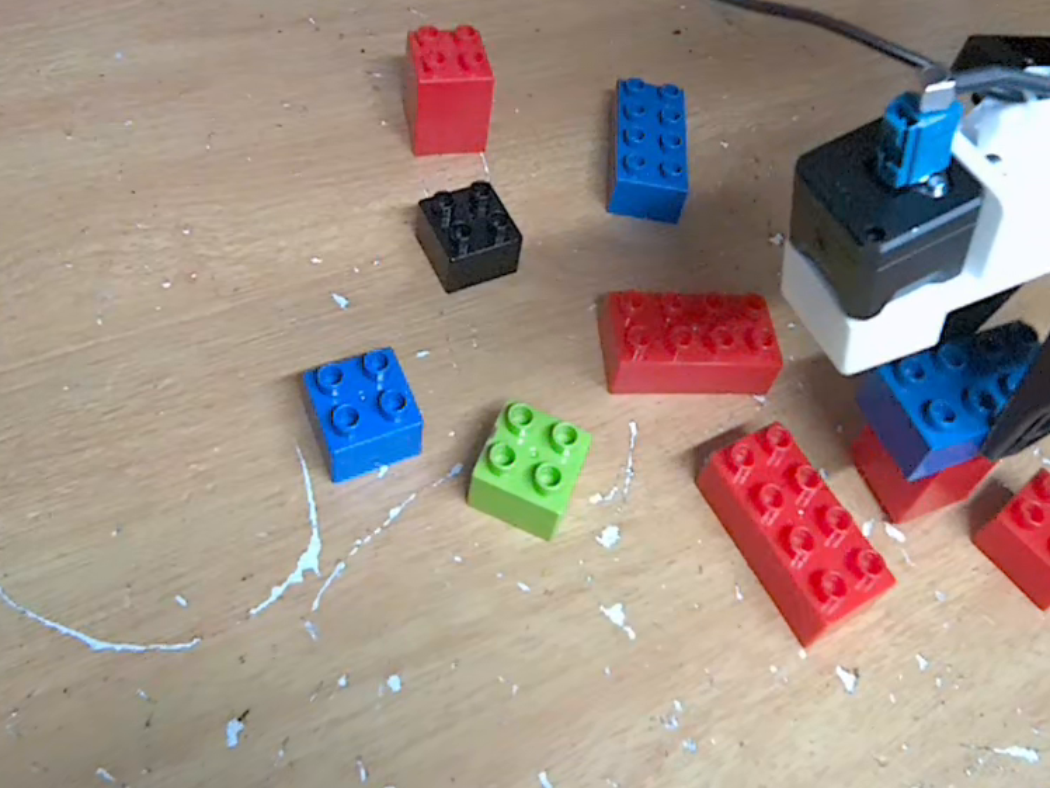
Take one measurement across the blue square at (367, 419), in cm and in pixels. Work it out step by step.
Physical size ≈ 3.6 cm
Edges: (347, 358), (383, 467)
Apparent size = sqrt((383 - 347)^2 + (467 - 358)^2) = 115 px
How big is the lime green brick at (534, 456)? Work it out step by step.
Physical size ≈ 3.6 cm
Edges: (506, 520), (552, 416)
Apparent size = sqrt((552 - 506)^2 + (520 - 416)^2) = 114 px
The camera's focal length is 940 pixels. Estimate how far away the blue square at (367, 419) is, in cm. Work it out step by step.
Distance from the camera = focal length * physical size / apparent size = 940 * 3.6 / 115 = 29.4 cm
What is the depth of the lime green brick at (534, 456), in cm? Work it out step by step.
Distance from the camera = focal length * physical size / apparent size = 940 * 3.6 / 114 = 29.7 cm
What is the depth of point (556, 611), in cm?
30.1
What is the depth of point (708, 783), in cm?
27.8
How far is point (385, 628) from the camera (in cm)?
28.9
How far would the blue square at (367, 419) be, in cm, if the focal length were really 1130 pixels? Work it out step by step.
Distance from the camera = focal length * physical size / apparent size = 1130 * 3.6 / 115 = 35.4 cm
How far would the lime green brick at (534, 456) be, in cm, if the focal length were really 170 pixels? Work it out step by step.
Distance from the camera = focal length * physical size / apparent size = 170 * 3.6 / 114 = 5.4 cm
